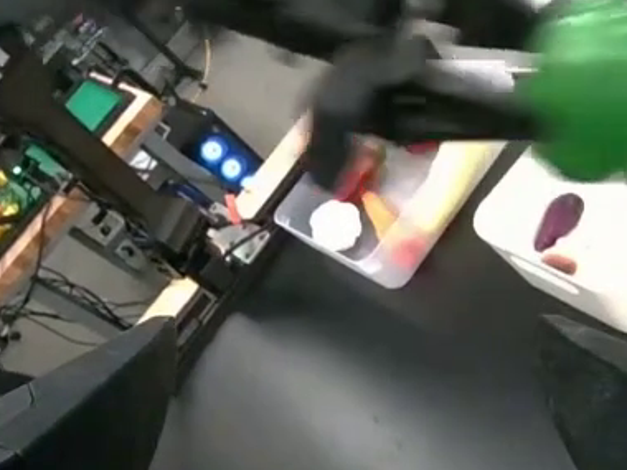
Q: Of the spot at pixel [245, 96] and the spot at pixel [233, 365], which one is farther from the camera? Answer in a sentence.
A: That's the spot at pixel [245, 96].
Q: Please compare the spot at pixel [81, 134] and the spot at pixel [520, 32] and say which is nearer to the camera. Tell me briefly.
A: The spot at pixel [520, 32], I think.
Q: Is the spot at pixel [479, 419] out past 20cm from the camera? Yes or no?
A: yes
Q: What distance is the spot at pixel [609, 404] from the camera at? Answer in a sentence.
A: The spot at pixel [609, 404] sits about 8.3cm away.
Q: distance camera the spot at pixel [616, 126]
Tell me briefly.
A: 22.2cm.
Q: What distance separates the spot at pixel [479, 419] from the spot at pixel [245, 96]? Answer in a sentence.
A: The distance is about 333.7cm.
